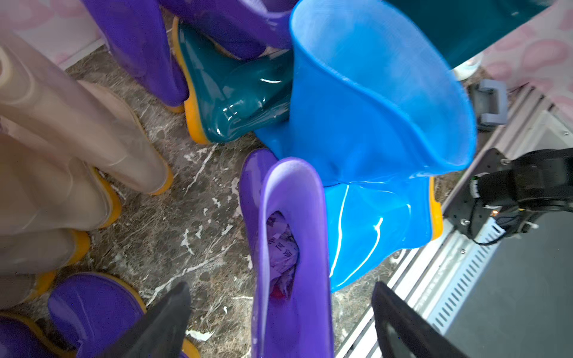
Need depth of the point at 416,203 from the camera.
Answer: It's about 13.2 in away.
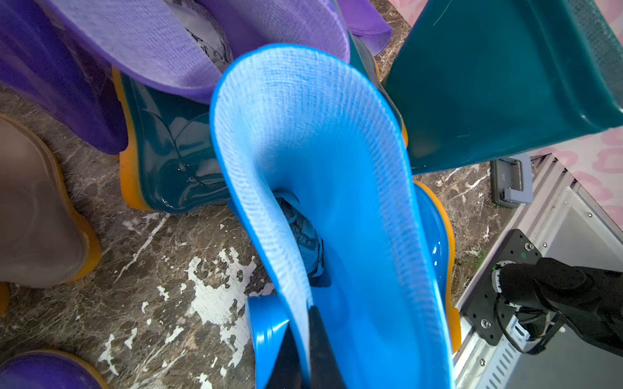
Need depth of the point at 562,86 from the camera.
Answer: It's about 5.3 in away.
